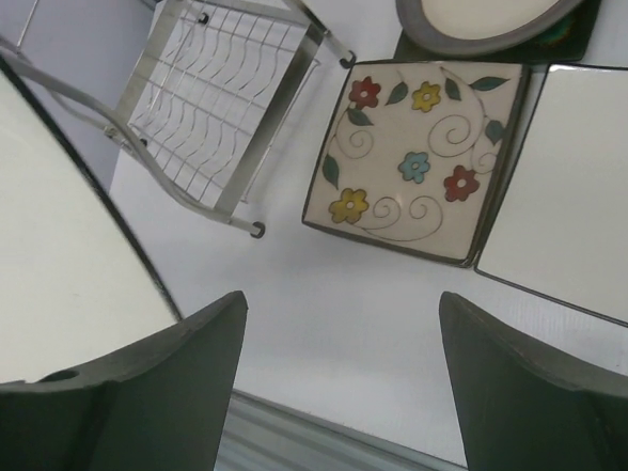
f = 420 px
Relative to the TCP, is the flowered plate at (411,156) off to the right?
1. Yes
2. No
1
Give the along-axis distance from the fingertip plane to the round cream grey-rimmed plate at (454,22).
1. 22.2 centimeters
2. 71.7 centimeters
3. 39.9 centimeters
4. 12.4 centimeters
3
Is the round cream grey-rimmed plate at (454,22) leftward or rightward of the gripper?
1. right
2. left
1
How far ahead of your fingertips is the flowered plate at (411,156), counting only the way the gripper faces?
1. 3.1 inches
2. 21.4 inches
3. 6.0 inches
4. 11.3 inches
4
